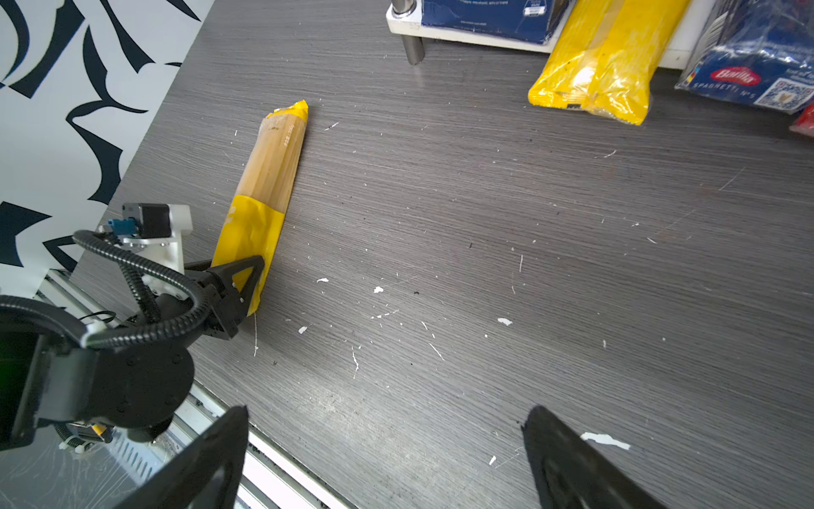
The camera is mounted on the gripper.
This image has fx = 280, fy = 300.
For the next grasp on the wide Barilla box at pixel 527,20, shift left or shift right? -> Right
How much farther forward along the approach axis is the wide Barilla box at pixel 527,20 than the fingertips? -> Roughly 25.3 cm
